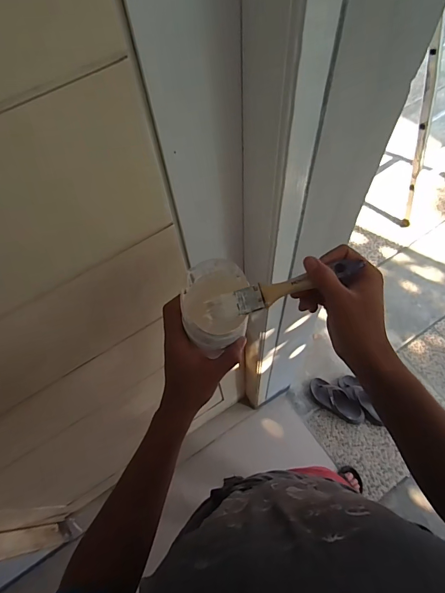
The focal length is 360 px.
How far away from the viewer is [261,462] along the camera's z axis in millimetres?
1622

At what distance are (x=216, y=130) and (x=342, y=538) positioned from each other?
0.42 meters

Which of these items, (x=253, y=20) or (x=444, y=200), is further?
(x=444, y=200)

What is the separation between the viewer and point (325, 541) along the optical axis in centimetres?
27.7

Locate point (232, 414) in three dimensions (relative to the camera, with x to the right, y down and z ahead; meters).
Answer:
(0.047, 0.544, 1.668)

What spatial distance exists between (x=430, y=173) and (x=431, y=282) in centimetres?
69.8

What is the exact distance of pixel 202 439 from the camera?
1602 mm

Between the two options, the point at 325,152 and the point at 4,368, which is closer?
the point at 325,152

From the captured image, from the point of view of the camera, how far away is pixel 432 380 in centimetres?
169.3

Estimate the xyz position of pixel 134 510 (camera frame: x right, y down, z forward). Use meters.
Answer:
(-0.108, 0.263, 0.439)

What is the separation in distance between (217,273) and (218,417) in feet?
4.47

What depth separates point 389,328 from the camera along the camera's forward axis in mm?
1840

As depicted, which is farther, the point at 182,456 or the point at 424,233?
the point at 424,233

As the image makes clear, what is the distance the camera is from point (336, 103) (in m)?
0.38

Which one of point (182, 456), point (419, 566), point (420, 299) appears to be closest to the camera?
point (419, 566)

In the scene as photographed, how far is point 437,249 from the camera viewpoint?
2024 millimetres

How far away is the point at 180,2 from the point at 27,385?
23.11 inches

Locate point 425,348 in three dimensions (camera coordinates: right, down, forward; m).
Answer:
(0.985, 0.253, 1.784)

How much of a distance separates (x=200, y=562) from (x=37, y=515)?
3.953ft

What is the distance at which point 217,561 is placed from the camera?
278mm

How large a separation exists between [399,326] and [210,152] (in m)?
1.68

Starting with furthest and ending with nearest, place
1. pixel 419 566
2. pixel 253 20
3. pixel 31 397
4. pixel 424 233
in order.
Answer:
pixel 424 233
pixel 31 397
pixel 253 20
pixel 419 566

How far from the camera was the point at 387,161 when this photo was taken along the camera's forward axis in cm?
244.1
